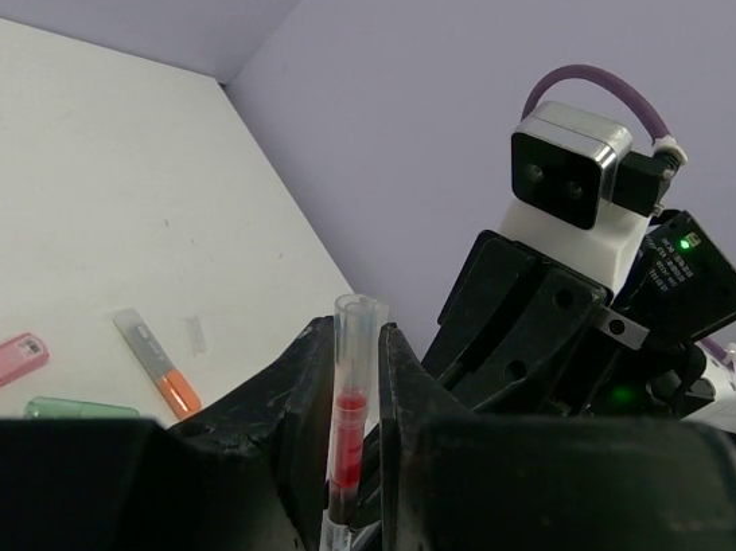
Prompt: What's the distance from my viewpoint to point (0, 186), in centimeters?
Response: Around 48cm

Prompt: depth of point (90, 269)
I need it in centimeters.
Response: Around 50cm

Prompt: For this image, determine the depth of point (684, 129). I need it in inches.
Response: Around 26in

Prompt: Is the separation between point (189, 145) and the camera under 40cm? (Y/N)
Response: N

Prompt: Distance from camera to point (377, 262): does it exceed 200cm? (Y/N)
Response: N

